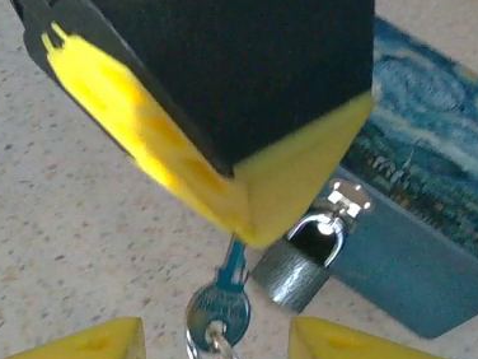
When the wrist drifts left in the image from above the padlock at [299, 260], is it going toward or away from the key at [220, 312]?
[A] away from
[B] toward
B
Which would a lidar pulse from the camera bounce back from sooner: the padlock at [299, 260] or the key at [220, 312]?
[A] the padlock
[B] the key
B
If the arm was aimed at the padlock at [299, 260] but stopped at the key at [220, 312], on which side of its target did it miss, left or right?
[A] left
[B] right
A
